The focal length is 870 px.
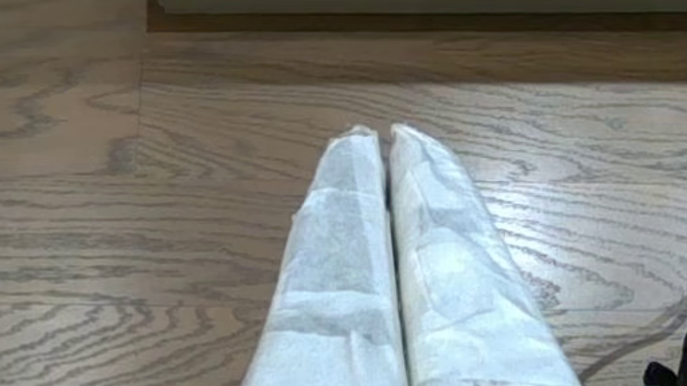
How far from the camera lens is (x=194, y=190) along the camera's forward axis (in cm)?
89.0

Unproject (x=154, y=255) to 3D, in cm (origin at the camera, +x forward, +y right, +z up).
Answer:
(87.3, -19.1, -6.3)

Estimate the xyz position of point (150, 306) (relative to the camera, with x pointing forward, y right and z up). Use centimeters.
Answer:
(86.2, -19.2, -11.3)

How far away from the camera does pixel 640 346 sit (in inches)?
34.29

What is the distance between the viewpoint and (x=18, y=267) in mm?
864

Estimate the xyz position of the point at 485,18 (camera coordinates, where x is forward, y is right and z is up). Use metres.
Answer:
(0.937, 0.150, 0.185)

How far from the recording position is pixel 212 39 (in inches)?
36.42

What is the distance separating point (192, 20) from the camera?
929mm

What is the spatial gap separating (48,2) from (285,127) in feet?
0.962

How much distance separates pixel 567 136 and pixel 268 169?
311 mm

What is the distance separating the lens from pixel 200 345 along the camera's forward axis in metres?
0.856

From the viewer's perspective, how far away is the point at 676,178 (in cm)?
91.1

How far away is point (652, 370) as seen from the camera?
689mm

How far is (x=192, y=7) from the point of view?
0.913 m

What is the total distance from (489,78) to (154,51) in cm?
35.5

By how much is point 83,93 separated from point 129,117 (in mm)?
56
